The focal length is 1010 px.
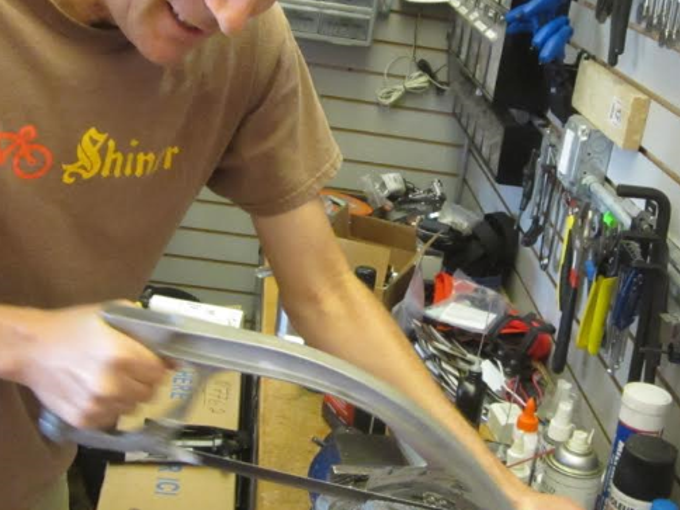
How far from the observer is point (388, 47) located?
11.2ft

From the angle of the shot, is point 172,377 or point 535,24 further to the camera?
point 535,24

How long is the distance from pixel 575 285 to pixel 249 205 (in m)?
0.70

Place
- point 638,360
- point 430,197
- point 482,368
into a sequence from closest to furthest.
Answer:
point 638,360, point 482,368, point 430,197

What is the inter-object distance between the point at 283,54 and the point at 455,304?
112cm

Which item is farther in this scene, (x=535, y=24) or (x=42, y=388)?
(x=535, y=24)

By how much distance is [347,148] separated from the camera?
3551 mm

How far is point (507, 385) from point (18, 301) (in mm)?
1134

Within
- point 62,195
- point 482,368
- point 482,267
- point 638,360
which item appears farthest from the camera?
point 482,267

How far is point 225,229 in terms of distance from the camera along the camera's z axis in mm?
3666

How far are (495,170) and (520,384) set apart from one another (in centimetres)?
63

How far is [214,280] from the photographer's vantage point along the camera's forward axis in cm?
375

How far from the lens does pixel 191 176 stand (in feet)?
4.45

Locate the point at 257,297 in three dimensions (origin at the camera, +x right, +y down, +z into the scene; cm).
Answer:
(-29, 15, 356)

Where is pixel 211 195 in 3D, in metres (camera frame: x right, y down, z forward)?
(-0.46, -0.21, 3.65)

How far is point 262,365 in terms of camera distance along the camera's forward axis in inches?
34.8

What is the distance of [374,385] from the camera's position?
91 cm

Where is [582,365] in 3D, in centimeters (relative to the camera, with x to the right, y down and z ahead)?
(49, 22, 203)

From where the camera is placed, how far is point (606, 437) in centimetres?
187

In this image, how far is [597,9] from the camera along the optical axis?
1.90m

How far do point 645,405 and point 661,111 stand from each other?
0.54 meters

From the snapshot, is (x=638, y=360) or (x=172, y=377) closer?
(x=172, y=377)

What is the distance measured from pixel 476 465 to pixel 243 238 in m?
2.65
